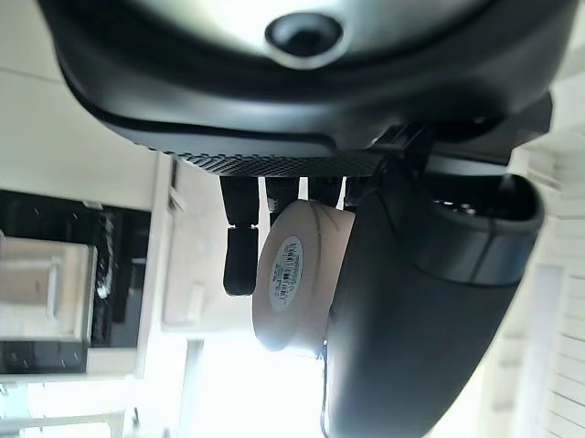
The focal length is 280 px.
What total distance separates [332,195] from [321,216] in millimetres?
40

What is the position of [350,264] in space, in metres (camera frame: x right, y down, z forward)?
(0.012, 0.009, 0.074)

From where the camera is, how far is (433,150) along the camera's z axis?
54 mm

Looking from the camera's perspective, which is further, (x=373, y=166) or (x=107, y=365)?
(x=107, y=365)

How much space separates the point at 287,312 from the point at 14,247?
46.91 inches

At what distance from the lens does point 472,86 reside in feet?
0.152

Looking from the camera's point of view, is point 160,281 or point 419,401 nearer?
point 419,401

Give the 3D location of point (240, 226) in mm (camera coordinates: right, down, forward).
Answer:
(-35, -3, 148)

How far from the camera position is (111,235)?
1143 millimetres

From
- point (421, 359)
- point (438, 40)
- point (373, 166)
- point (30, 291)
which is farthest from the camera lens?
point (30, 291)

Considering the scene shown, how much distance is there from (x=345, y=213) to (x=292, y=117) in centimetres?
6.7

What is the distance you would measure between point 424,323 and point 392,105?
4.5cm

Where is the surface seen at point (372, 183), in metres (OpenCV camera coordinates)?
(0.016, -0.012, 0.068)

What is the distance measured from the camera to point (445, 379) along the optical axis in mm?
65

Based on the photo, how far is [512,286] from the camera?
0.181ft

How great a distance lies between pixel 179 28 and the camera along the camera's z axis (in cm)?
4.3

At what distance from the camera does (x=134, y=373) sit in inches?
48.02

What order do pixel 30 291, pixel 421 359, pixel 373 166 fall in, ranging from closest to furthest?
1. pixel 421 359
2. pixel 373 166
3. pixel 30 291

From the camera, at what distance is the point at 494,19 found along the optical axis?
0.039 meters

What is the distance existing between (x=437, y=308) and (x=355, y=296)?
0.020 metres

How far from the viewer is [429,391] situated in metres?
0.067

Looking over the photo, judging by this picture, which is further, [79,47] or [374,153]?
[374,153]

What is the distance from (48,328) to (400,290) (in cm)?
126.5
